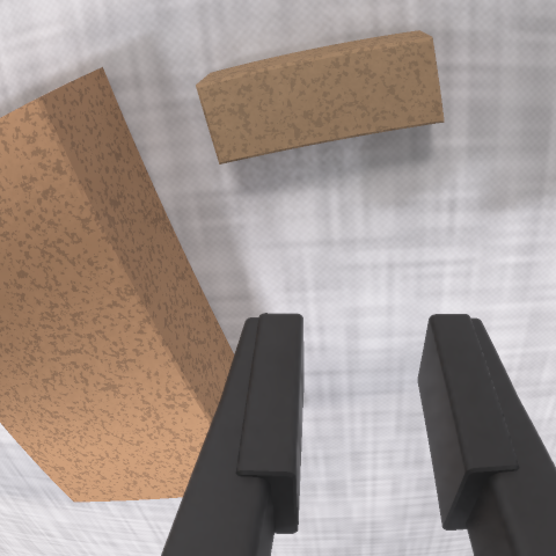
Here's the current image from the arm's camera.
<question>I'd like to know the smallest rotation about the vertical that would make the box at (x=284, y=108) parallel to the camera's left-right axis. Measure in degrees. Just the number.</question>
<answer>14</answer>
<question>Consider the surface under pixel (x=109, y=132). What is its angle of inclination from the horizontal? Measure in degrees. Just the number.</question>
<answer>90</answer>
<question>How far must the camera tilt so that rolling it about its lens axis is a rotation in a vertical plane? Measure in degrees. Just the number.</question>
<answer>57</answer>
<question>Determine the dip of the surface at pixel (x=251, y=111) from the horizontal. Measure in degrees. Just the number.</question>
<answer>0</answer>
